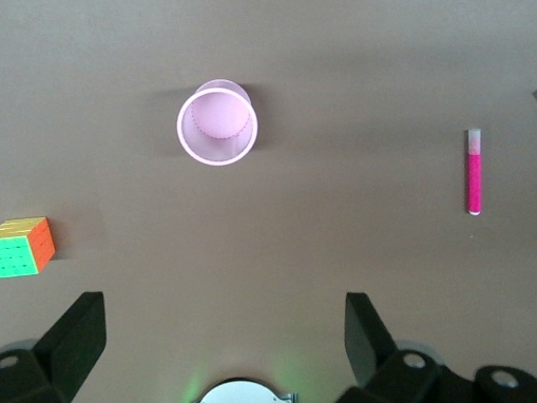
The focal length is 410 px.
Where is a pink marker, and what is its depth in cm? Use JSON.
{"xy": [474, 133], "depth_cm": 57.0}
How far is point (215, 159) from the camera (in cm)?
49.1
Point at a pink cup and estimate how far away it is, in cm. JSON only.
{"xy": [216, 119], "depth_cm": 54.4}
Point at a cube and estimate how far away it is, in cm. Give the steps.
Location: (19, 248)
Edge pixels: (16, 220), (22, 274)
Apparent span = √((22 - 16)² + (274 - 220)²) = 54 px
Real span ≈ 7.8 cm
Distance = focal length × real span / apparent span = 410 × 7.8 / 54 = 59.2 cm
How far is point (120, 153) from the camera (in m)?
0.566
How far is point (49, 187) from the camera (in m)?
0.579
